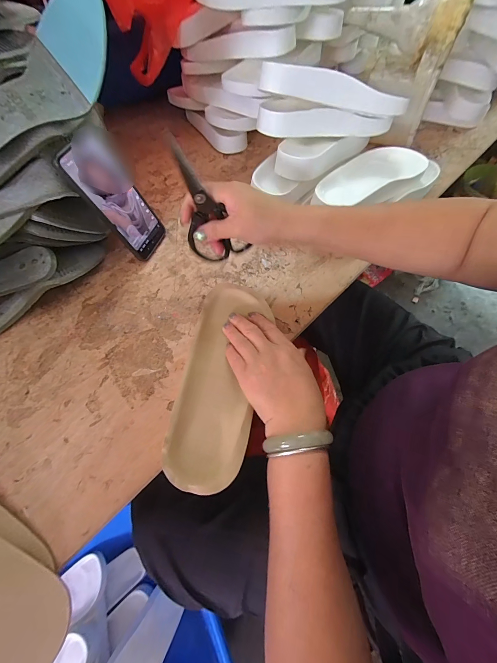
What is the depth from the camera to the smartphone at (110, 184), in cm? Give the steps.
Opposite edges: (71, 137), (155, 251)
Physical size parallel to the image plane ~ 20.4 cm
Size in the image = sqrt((155 - 71)**2 + (251 - 137)**2) = 142 px
Focal length ~ 270 px
Distance from the camera = focal length * physical size / size in the image = 270 * 20.4 / 142 = 38.8 cm
